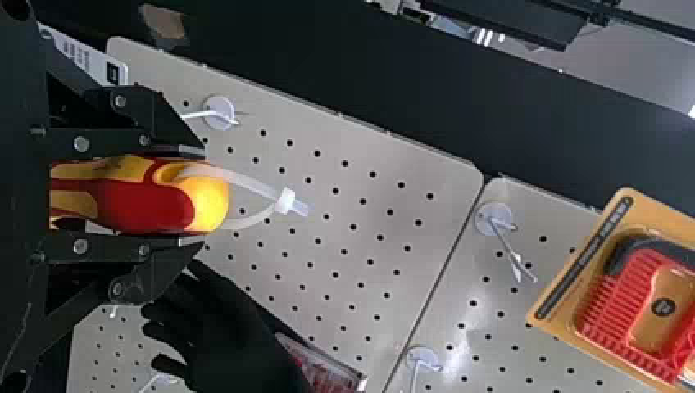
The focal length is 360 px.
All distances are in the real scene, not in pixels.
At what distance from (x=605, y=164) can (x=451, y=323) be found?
0.697ft

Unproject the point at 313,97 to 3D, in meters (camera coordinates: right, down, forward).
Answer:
(-0.035, -0.100, 0.362)

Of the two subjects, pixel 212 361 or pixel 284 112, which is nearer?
pixel 212 361

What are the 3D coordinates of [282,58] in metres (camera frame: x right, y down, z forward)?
(-0.066, -0.139, 0.357)

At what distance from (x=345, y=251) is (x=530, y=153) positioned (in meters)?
0.205

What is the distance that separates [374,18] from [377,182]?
0.154 m

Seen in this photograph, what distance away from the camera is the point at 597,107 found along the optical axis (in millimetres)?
315

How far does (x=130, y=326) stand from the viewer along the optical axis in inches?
17.69

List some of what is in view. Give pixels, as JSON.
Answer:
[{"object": "screwdriver", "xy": [131, 200]}]

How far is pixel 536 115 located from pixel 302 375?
30.5cm

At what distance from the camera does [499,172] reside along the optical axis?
0.345 m

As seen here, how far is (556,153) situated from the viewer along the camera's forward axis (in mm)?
331

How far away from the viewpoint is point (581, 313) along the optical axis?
25.6cm

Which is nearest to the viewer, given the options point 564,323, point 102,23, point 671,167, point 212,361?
point 564,323

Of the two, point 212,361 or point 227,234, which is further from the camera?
point 227,234

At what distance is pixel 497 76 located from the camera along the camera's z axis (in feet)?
1.063

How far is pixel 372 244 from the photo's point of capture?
0.361m

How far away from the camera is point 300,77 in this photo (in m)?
0.359
